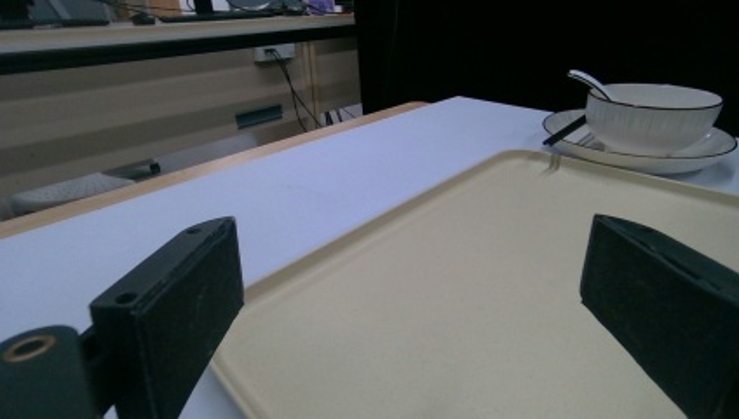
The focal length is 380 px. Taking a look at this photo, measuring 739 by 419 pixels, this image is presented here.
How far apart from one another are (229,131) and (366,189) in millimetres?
1179

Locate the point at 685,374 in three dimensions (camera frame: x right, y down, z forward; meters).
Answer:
(0.057, 0.030, 0.067)

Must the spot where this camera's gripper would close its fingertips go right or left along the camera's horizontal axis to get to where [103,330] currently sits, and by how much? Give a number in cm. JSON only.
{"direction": "left", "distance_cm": 5.2}

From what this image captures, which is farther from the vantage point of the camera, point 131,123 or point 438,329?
point 131,123

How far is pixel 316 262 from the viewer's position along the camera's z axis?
0.860 feet

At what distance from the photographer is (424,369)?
187 mm

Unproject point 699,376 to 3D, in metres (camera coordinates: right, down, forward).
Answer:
(0.057, 0.029, 0.065)

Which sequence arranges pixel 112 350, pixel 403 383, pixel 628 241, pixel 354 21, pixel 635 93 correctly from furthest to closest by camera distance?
pixel 354 21 > pixel 635 93 > pixel 403 383 > pixel 628 241 > pixel 112 350

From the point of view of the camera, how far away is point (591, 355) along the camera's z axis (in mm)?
190

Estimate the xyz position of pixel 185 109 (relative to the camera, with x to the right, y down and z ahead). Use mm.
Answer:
(-616, -337, 1270)

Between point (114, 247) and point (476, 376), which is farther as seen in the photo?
point (114, 247)

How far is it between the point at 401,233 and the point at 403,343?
109 millimetres

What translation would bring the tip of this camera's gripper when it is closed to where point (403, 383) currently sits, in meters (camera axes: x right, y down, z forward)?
(0.006, 0.077, 0.068)

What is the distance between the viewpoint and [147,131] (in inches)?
48.22

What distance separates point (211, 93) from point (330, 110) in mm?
501

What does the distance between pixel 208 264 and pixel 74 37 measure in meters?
1.121

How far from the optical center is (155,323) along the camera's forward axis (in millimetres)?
60

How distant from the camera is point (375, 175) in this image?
39.9 cm

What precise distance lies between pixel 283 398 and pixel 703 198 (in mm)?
368

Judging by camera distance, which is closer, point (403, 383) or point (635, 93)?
point (403, 383)

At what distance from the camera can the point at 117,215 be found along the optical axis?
0.342 meters

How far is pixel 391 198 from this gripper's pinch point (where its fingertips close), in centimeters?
24.0

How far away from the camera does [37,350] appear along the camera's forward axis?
0.053 m

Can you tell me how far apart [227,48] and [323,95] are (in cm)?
60.5

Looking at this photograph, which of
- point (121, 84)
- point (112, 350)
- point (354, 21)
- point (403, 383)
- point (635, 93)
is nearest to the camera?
point (112, 350)

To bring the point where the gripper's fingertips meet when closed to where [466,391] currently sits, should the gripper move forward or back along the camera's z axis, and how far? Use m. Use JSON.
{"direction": "forward", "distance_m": 0.062}

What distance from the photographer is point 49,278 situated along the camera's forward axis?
10.39 inches
